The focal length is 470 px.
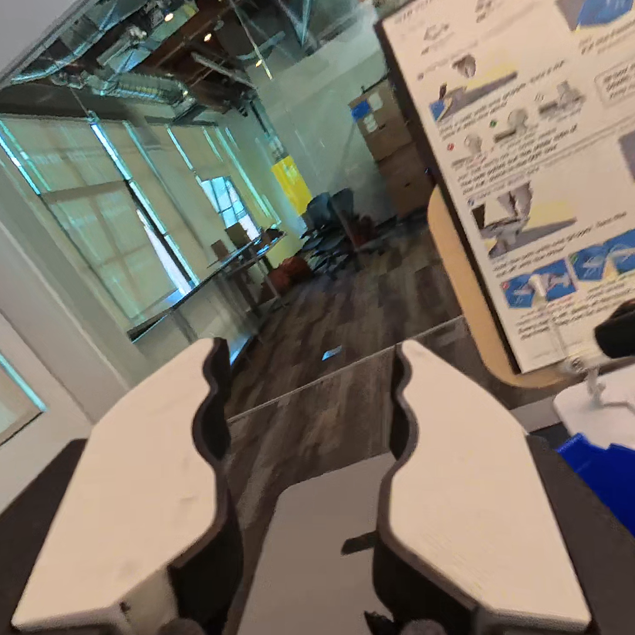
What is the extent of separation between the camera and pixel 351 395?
8.987 ft

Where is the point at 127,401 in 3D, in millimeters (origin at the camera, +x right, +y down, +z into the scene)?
(-41, 19, 100)

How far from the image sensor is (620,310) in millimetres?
295

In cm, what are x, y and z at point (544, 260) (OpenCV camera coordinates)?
(21.8, -4.7, 46.7)

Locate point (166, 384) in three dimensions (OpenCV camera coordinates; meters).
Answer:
(-0.034, 0.017, 0.105)

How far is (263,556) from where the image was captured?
62.9 centimetres

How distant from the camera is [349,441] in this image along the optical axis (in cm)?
226.7

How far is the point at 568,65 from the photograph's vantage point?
1.532 ft

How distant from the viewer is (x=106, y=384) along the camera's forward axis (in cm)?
317.6

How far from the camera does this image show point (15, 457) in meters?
2.67

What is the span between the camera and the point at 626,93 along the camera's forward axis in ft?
1.47

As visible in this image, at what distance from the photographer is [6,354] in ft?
9.80
